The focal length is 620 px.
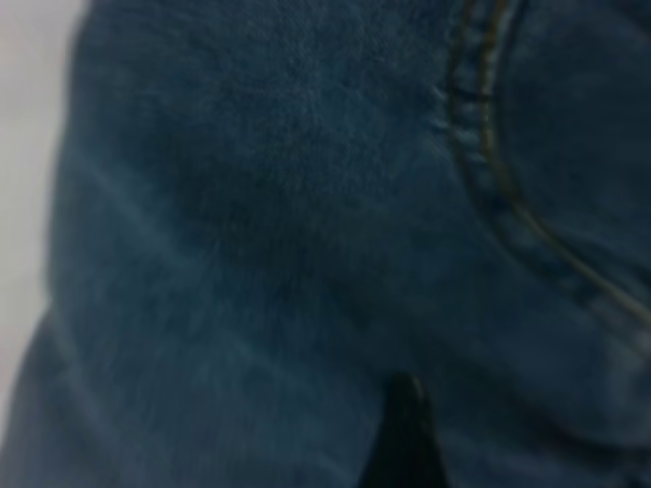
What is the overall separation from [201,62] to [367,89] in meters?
0.051

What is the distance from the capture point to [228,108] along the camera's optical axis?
19.2 centimetres

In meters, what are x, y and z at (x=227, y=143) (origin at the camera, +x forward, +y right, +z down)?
(0.192, -0.029, -0.033)

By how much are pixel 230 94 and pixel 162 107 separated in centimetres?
2.1

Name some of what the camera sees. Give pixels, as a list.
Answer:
- pocket stitching (488, 173)

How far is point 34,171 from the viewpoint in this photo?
7.61 inches

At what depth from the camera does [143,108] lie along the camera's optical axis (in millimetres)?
191

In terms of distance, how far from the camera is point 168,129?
19.1 cm

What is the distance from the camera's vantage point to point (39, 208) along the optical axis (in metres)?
0.196

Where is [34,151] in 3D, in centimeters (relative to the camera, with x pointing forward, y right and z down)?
(19.2, -8.8, -3.0)

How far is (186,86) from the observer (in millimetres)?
191

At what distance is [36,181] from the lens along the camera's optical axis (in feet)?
0.637

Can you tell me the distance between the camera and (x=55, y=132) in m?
0.190
